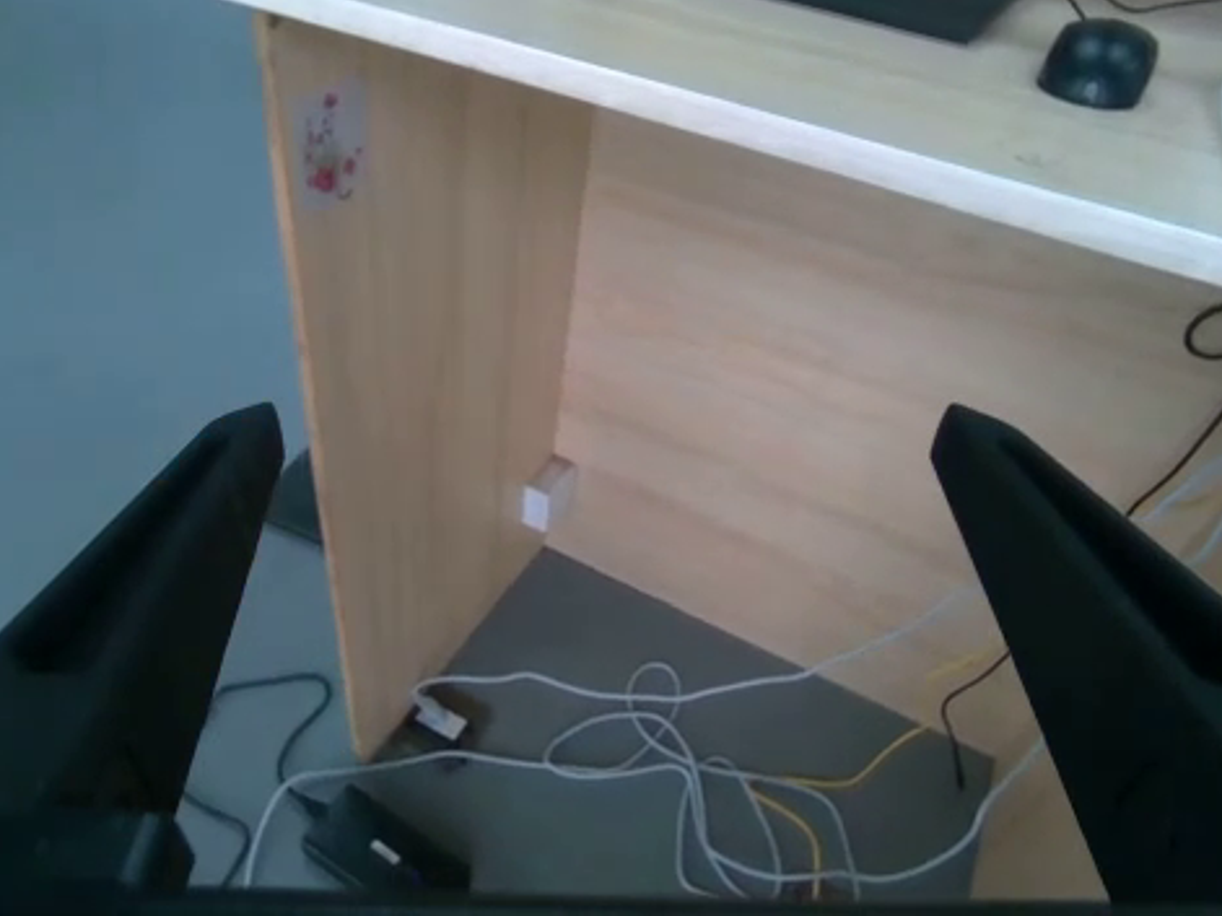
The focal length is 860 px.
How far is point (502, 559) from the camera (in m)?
1.232
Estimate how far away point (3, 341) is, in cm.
173.4
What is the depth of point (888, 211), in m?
0.826
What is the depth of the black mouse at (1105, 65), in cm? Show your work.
Actual size: about 5.0 cm
Edges: (1051, 47), (1147, 79)
Size in pixels = sqrt((1147 - 1051)^2 + (79 - 47)^2) = 101 px
Distance from the camera = focal length * actual size / size in pixels = 860 * 5.0 / 101 = 42.6 cm
